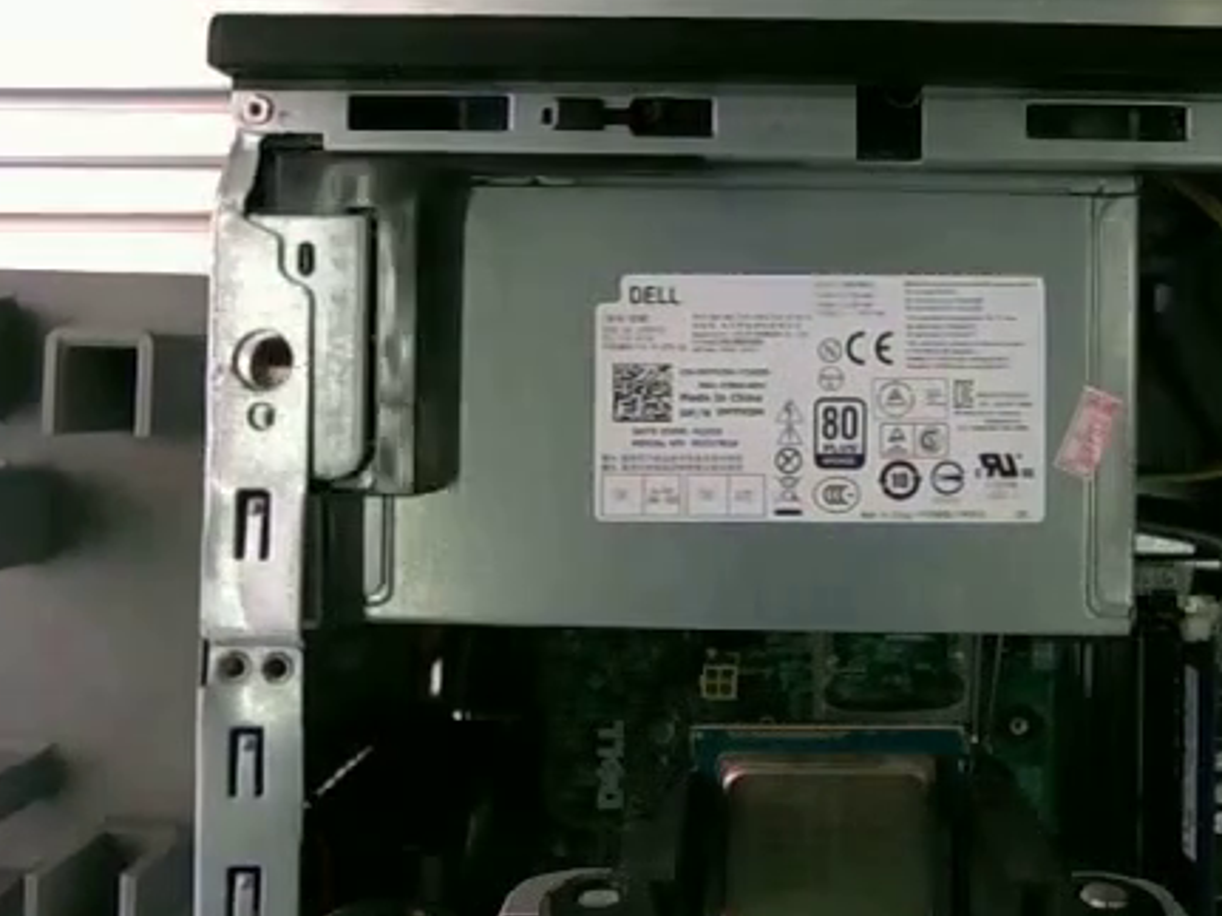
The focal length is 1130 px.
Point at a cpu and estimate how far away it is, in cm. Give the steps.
Position in the image: (829, 872)
Endpoints: (724, 874), (934, 874)
Apparent span = 934 - 724 = 210 px
Real span ≈ 2.8 cm
Distance from the camera = focal length × real span / apparent span = 1130 × 2.8 / 210 = 15.1 cm
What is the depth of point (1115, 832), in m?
0.331
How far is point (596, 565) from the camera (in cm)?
19.4
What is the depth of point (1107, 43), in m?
0.182
